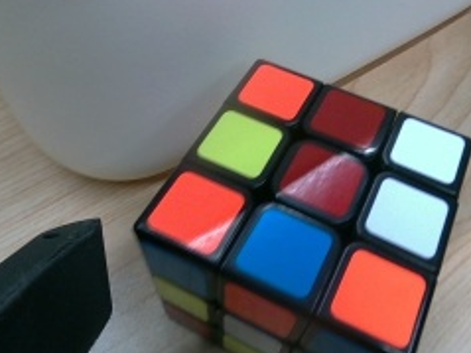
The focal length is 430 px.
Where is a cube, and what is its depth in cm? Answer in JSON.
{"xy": [294, 223], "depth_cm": 8.3}
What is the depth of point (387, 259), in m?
0.08
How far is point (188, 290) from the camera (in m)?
0.09
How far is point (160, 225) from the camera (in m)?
0.08
